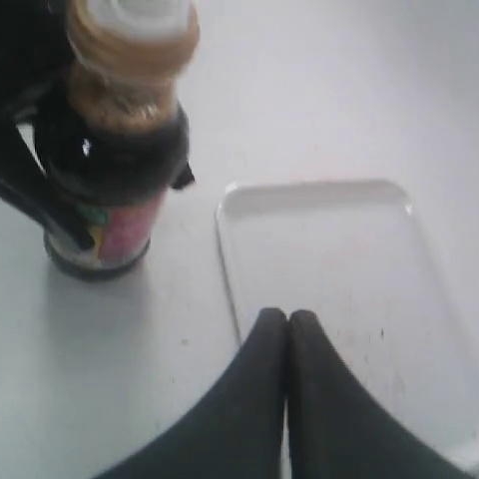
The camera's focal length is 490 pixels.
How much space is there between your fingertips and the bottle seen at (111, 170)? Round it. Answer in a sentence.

I'd put it at 13 centimeters.

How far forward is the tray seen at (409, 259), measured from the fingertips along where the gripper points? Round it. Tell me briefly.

29 centimeters from the fingertips.

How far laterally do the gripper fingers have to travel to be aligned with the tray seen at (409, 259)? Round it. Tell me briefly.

Roughly 11 centimeters right.

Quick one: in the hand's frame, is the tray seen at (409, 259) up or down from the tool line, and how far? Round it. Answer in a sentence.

Shift 12 centimeters down.

